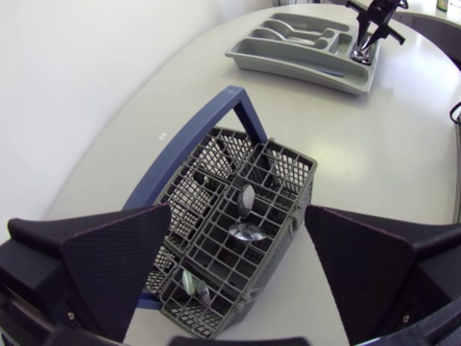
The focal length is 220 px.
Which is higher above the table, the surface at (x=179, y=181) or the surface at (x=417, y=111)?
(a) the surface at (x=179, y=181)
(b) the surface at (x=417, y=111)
a
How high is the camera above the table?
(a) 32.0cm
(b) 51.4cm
a
